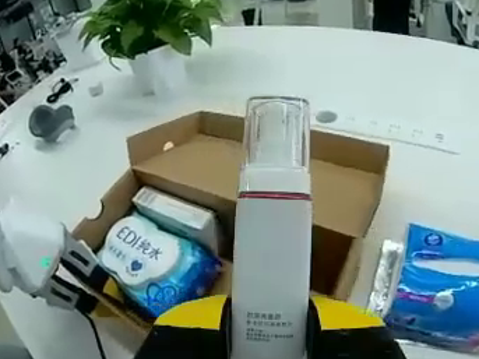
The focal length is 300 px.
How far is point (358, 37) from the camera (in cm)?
85.3
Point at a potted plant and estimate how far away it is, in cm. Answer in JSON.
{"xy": [150, 28], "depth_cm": 58.4}
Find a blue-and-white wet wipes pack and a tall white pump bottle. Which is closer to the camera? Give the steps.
Blue-and-white wet wipes pack: pixel (150, 256), depth ≈ 28.3 cm
Tall white pump bottle: pixel (273, 245), depth ≈ 10.0 cm
Depths: 10.0 < 28.3
Closer to the camera: tall white pump bottle
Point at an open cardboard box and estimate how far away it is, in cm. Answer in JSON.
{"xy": [328, 192], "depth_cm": 31.0}
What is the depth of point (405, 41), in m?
0.80
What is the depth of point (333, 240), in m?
0.25
